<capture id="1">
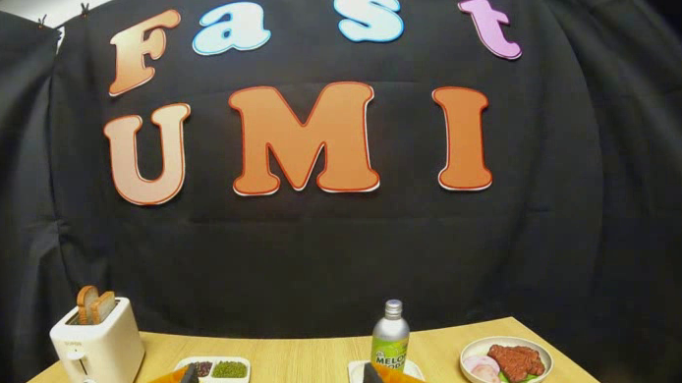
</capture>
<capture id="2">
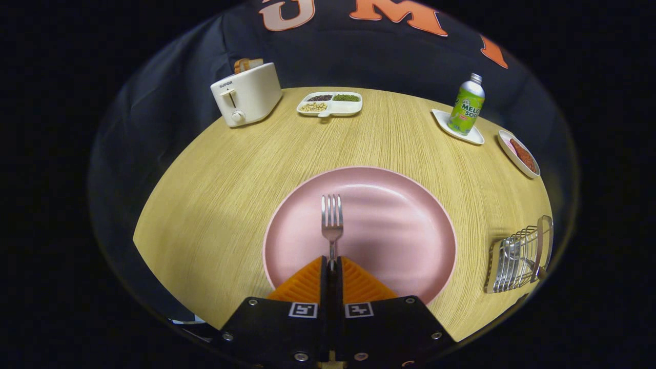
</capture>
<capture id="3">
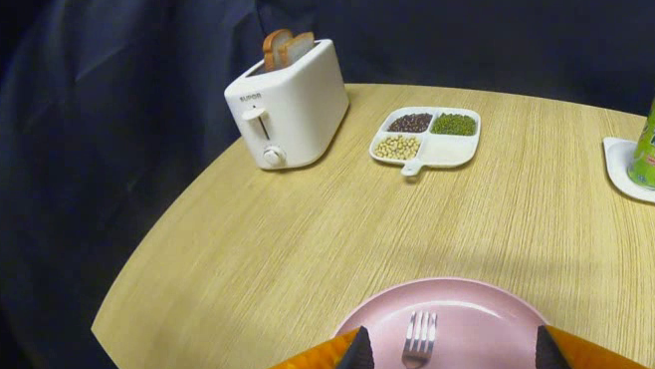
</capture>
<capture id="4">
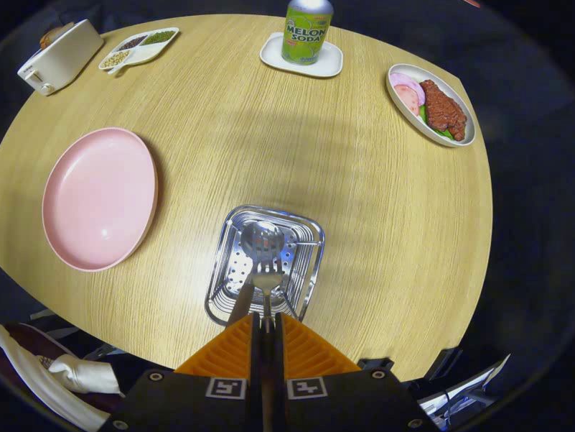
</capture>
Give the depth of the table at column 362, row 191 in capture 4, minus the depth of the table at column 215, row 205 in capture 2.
68 mm
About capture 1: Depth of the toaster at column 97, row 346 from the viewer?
Approximately 336 mm
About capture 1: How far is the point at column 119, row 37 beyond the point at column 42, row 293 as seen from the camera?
Approximately 123 mm
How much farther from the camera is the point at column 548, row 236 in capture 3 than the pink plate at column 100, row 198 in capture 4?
44 mm
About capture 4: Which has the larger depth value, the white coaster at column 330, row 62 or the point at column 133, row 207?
The white coaster at column 330, row 62
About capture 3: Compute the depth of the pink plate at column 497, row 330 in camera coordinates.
Approximately 218 mm
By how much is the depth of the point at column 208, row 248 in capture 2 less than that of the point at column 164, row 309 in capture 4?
63 mm
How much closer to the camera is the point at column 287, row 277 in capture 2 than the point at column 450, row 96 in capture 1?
639 mm
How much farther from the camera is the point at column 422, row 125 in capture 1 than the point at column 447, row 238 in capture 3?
456 mm
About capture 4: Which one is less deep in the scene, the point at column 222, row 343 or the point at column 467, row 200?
The point at column 222, row 343
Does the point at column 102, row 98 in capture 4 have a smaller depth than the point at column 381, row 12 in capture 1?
Yep
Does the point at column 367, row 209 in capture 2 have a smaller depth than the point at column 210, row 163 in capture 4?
Yep
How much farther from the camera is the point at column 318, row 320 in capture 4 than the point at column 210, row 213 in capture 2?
47 mm
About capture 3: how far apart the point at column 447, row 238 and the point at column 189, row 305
Approximately 326 mm
